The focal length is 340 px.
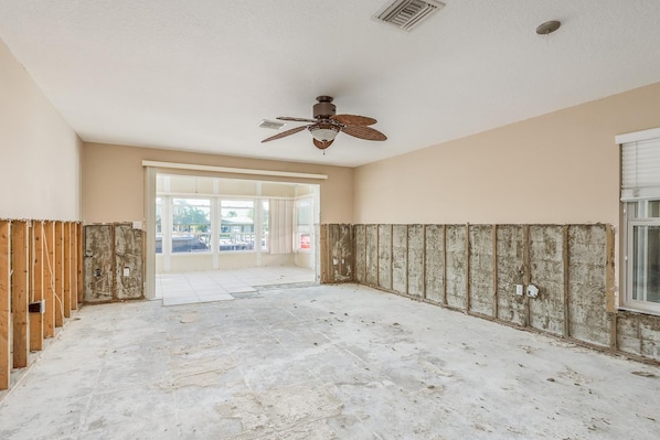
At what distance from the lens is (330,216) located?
8135 mm

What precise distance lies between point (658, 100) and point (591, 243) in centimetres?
155

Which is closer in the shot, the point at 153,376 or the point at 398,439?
the point at 398,439

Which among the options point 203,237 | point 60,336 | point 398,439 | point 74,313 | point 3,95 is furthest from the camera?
point 203,237

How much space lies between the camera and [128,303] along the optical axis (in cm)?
590

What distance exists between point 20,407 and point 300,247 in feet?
30.8

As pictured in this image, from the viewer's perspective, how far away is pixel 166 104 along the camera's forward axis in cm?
404

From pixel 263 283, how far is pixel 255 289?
2.33 feet

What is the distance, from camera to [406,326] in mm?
4601

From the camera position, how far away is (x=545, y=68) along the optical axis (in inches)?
124

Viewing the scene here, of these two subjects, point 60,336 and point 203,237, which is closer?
point 60,336

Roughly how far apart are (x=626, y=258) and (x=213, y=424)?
4343 mm

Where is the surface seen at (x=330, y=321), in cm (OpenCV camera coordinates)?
(1, 145, 485)

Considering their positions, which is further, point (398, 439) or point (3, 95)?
point (3, 95)

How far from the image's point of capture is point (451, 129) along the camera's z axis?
201 inches

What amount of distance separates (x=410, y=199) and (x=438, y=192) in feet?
2.43

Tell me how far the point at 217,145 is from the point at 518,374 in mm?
5451

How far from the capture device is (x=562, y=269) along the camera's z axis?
13.7ft

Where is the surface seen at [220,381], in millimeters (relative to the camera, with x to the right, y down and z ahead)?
(-962, 1413, 2971)

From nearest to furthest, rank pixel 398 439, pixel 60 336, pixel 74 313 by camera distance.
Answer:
1. pixel 398 439
2. pixel 60 336
3. pixel 74 313

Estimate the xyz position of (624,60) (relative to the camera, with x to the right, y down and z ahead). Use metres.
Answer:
(2.50, -1.36, 2.95)

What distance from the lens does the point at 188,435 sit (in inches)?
86.7

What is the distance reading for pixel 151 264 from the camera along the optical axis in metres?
6.27
